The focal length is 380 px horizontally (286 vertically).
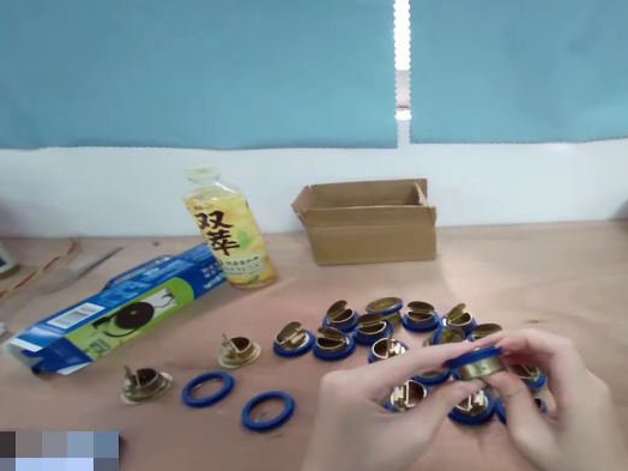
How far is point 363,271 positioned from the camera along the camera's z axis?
21.24 inches

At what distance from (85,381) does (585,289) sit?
562mm

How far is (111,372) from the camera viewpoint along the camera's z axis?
0.45m

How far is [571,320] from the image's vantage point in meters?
0.35

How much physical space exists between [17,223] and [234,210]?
1.515ft

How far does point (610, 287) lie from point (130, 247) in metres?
0.73

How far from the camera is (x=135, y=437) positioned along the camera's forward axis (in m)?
0.36

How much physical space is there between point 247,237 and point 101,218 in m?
0.39

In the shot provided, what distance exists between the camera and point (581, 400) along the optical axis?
16.8 centimetres

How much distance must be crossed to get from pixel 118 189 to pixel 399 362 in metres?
0.67

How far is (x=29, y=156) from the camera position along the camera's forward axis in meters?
0.69

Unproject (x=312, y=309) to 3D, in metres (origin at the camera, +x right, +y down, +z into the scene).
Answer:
(-0.001, 0.123, 0.488)

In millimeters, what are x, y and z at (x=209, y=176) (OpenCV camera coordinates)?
(-105, -83, 467)

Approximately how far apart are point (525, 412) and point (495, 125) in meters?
0.47

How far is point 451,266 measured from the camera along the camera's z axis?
1.663 ft

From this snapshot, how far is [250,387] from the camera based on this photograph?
0.38 meters

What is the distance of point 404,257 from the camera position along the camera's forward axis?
52.8 cm

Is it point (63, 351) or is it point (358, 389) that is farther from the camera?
point (63, 351)

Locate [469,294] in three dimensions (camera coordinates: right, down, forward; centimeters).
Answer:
(19.1, 9.7, 43.7)
